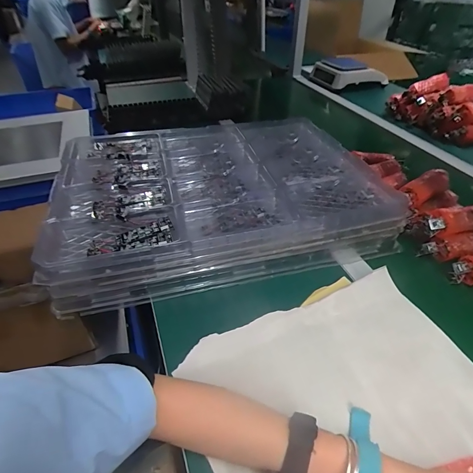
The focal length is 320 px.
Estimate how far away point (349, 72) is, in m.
1.225
